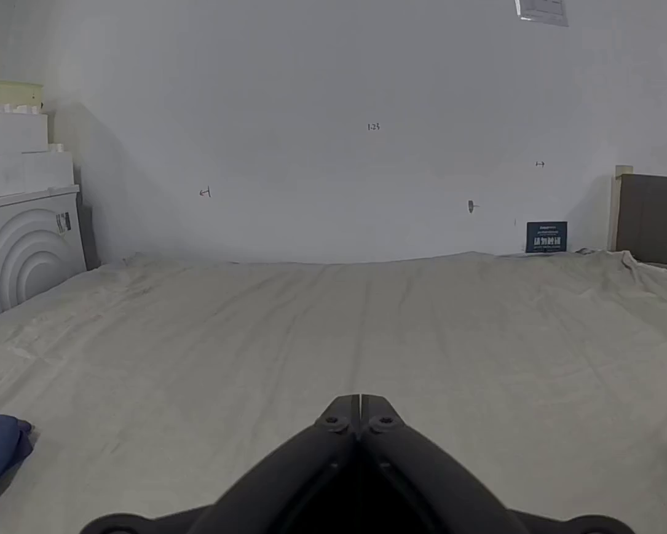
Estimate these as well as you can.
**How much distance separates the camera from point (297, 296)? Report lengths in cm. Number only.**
85.1

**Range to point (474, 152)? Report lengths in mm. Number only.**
1088

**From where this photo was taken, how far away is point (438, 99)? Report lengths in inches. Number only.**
41.6

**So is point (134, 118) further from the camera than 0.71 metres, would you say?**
yes

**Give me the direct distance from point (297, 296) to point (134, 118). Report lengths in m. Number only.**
1.056

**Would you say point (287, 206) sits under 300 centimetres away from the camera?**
yes

